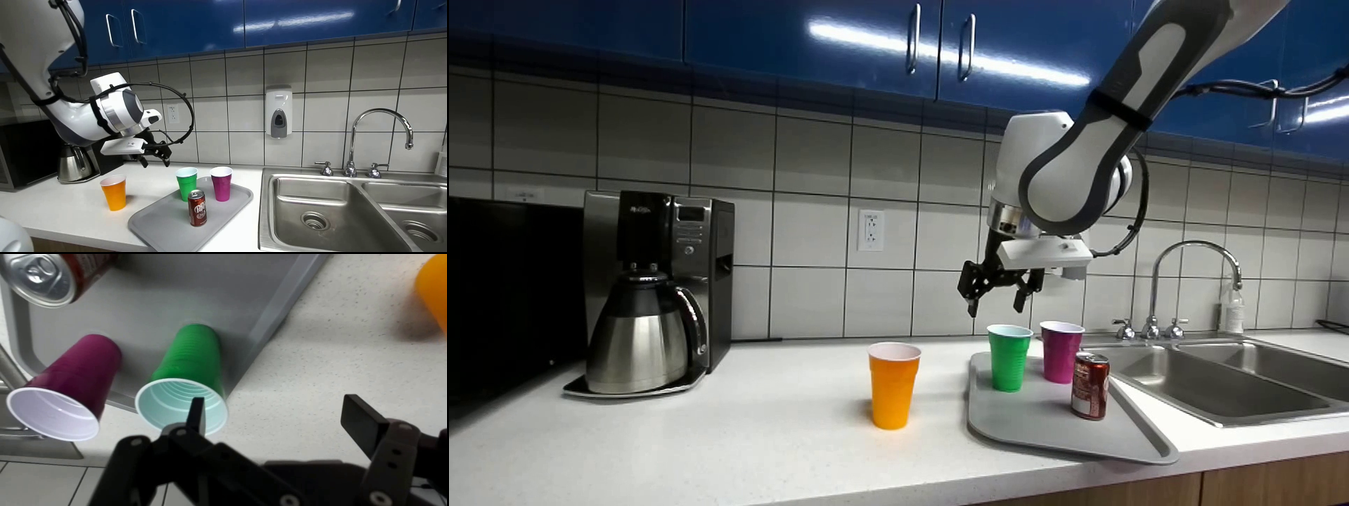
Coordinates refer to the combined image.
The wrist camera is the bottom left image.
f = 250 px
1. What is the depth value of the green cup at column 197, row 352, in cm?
26.9 centimetres, roughly.
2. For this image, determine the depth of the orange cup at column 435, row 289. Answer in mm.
It's 238 millimetres away.
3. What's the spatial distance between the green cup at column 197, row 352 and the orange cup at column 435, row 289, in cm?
Best guess: 23.4 centimetres.
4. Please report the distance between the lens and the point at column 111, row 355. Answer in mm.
About 340 millimetres from the camera.
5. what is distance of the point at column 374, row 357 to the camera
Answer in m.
Somewhere near 0.345 metres.
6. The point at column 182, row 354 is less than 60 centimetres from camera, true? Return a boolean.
True
